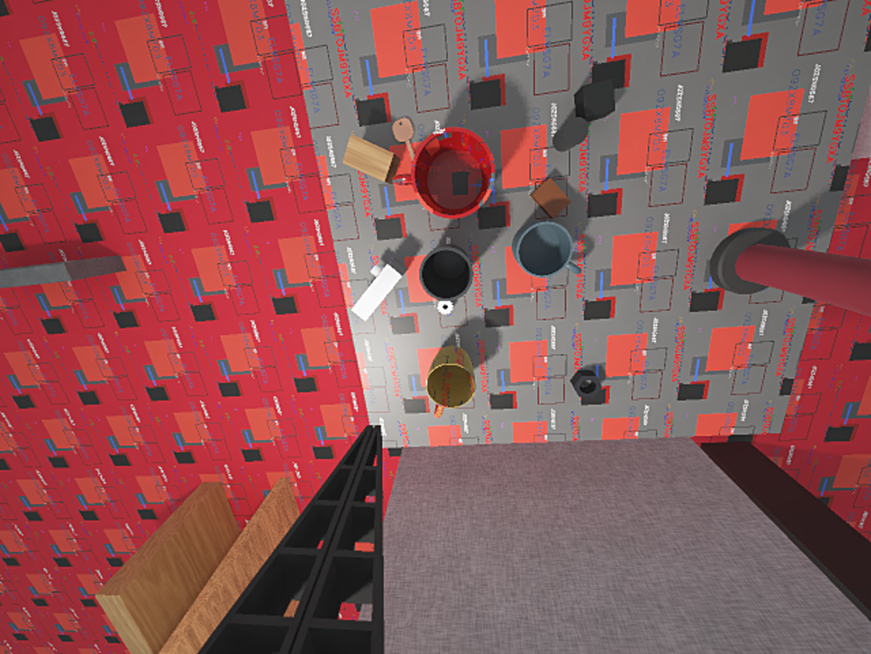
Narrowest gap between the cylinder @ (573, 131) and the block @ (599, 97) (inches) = 0.3
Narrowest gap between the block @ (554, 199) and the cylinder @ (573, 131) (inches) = 1.4
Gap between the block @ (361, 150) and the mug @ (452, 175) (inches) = 0.4
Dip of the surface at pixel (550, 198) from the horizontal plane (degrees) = 0
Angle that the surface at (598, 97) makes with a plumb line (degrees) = 90
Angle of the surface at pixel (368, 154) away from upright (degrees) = 90
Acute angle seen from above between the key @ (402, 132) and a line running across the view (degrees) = 69
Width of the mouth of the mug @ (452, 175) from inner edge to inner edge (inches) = 3.5
